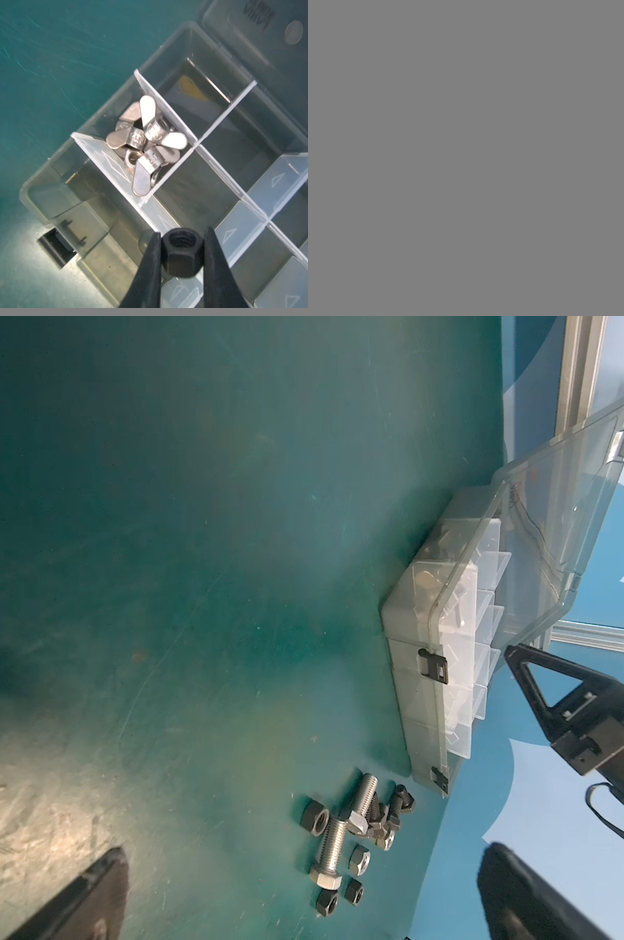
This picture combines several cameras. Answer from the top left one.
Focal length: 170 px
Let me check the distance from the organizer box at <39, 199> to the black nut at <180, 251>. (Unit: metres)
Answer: About 0.133 m apart.
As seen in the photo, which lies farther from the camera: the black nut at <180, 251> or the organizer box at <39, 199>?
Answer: The organizer box is farther.
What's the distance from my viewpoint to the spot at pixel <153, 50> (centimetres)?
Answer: Roughly 19.3 cm.
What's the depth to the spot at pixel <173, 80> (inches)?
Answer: Maybe 7.3 in.
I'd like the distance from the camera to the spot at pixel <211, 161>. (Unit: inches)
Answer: Approximately 5.5 in.
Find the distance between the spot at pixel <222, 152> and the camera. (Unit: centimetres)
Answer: The camera is 17.5 cm from the spot at pixel <222, 152>.
